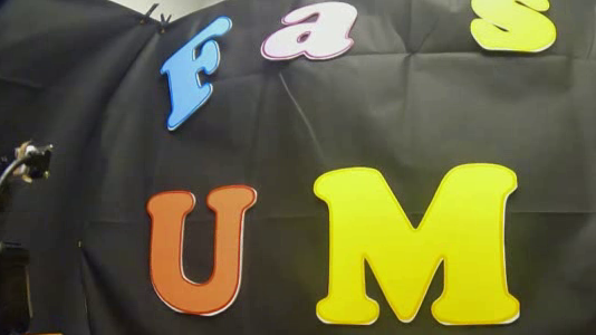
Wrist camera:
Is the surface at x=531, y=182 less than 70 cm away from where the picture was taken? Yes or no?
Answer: yes
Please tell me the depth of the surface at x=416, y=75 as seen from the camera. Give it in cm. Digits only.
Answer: 66.7
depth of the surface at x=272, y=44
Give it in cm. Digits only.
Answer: 83.4
